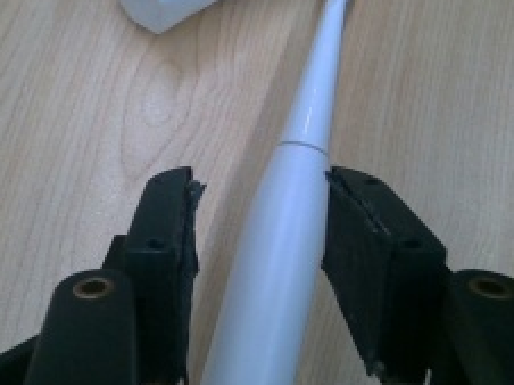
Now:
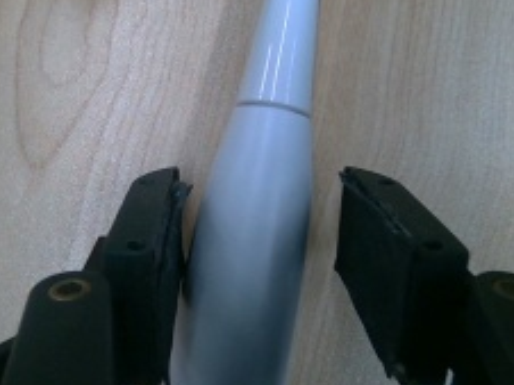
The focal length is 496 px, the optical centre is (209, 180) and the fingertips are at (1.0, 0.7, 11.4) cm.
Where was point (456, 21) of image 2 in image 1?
[429, 107]
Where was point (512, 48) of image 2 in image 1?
[468, 129]
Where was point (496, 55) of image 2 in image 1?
[457, 132]
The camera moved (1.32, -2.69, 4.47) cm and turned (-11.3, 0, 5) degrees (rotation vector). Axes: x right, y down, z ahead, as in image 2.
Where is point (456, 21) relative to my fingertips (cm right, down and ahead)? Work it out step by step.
In image 1: (429, 107)
Lens distortion: small
With the camera's turn undone = (429, 107) rotated by (11.3, 0, -5) degrees = (429, -18)
Disparity in y = -18 - 21 = -39 px
Pixels from centre = -18 - 180 = -198 px
Depth = (focal length · move down - pixels from centre · move ahead) / disparity = (496 · (-2.69) - (-198) · 4.47) / (-39) = (-1334.24 - (-885.06)) / (-39) = -449.18 / (-39) = 11.5 cm
Right of the camera = (x - centre x) · depth / focal length = (456 - 209) · 11.5 / 496 = 5.7 cm
Down from the camera = (y - centre y) · depth / focal length = (21 - 180) · 11.5 / 496 = -3.7 cm
From the fingertips = (right, down, depth) - fingertips = (5.7, -3.7, 11.5) - (1.0, 0.7, 11.4) = (4.7, -4.4, 0.1) cm
Would closing now pinch that exact spot? no
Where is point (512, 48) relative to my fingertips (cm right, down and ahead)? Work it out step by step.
In image 1: (468, 129)
Lens distortion: small
With the camera's turn undone = (468, 129) rotated by (11.3, 0, -5) degrees = (470, 3)
Disparity in y = 3 - 48 = -45 px
Pixels from centre = 3 - 180 = -177 px
Depth = (focal length · move down - pixels from centre · move ahead) / disparity = (496 · (-2.69) - (-177) · 4.47) / (-45) = (-1334.24 - (-791.19)) / (-45) = -543.05 / (-45) = 12.1 cm
Right of the camera = (x - centre x) · depth / focal length = (512 - 209) · 12.1 / 496 = 7.4 cm
Down from the camera = (y - centre y) · depth / focal length = (48 - 180) · 12.1 / 496 = -3.2 cm
From the fingertips = (right, down, depth) - fingertips = (7.4, -3.2, 12.1) - (1.0, 0.7, 11.4) = (6.4, -3.9, 0.7) cm
Would closing now pinch that exact spot? no
